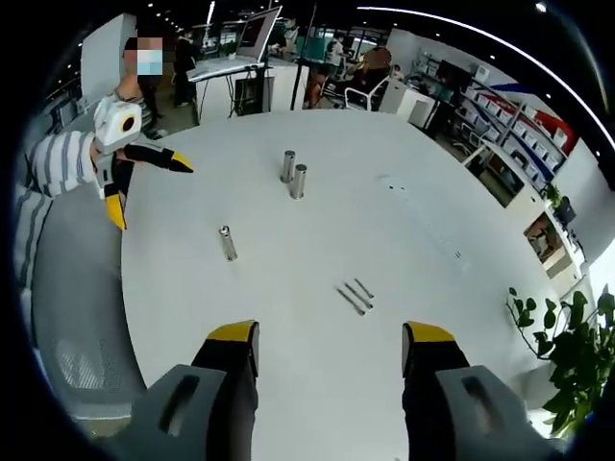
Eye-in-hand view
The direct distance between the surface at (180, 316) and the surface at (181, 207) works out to 200 mm.
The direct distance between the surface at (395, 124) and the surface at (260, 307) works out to 926 mm.
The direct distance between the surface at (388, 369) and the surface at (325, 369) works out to 89 mm.
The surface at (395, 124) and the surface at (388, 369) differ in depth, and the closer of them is the surface at (388, 369).
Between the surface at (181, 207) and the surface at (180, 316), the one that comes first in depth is the surface at (180, 316).
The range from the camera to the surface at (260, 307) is 245 mm.
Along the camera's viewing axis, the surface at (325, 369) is 214 mm out.
